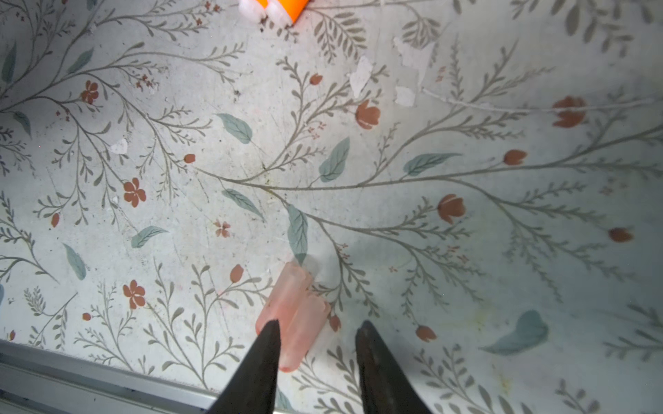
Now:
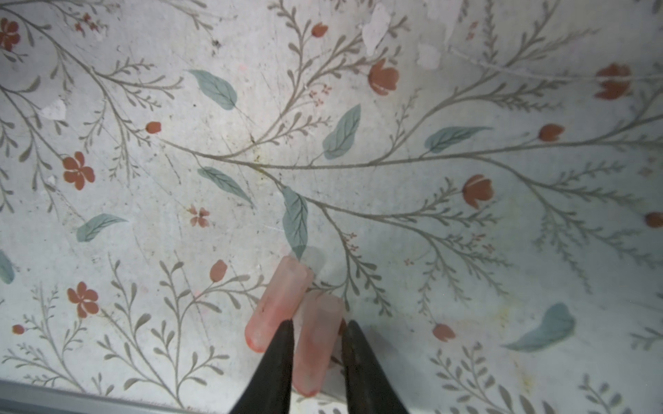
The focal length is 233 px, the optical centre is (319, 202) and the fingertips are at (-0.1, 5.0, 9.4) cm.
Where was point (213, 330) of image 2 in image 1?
[232, 323]
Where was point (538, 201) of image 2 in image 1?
[506, 217]
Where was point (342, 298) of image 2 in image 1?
[336, 300]
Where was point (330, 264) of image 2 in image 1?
[326, 270]
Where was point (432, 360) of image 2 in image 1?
[416, 358]
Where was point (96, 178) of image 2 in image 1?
[146, 198]
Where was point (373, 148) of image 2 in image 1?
[360, 172]
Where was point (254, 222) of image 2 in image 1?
[265, 234]
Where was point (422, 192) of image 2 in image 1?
[403, 209]
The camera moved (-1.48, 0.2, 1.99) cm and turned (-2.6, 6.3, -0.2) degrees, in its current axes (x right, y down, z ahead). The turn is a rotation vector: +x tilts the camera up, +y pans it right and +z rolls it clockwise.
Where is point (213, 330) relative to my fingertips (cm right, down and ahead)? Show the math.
Same point in image 1: (232, 323)
Lens distortion: small
Without the rotation = (232, 323) rotated by (2.6, -6.3, 0.2) degrees = (203, 315)
Shift in y = 315 - 330 = -15 px
Pixels from centre = 315 - 202 = 113 px
Depth = (focal length × move down - pixels from centre × move ahead) / shift = (233 × 0.2 - 113 × 1.99) / (-15) = (46.6 - 224.87) / (-15) = -178.27 / (-15) = 11.9 cm
Right of the camera ≈ -5.4 cm
Down from the camera ≈ 6.2 cm
From the fingertips = (right, down, depth) - fingertips = (-5.4, 6.2, 11.9) - (-0.1, 5.0, 9.4) = (-5.3, 1.2, 2.5) cm
Between the fingers? no
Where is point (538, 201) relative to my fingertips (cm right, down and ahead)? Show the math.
Same point in image 1: (506, 217)
Lens distortion: small
Without the rotation = (506, 217) rotated by (2.6, -6.3, 0.2) degrees = (467, 206)
Shift in x = 467 - 538 = -71 px
Pixels from centre = 467 - 319 = 148 px
Depth = (focal length × move right - pixels from centre × move ahead) / shift = (233 × (-1.48) - 148 × 1.99) / (-71) = (-344.84 - 294.52) / (-71) = -639.36 / (-71) = 9.0 cm
Right of the camera = (x - centre x) × depth / focal length = (538 - 319) × 9.0 / 233 = 8.5 cm
Down from the camera = (y - centre y) × depth / focal length = (201 - 202) × 9.0 / 233 = 0.0 cm
From the fingertips = (right, down, depth) - fingertips = (8.5, 0.0, 9.0) - (-0.1, 5.0, 9.4) = (8.6, -5.0, -0.4) cm
Between the fingers? no
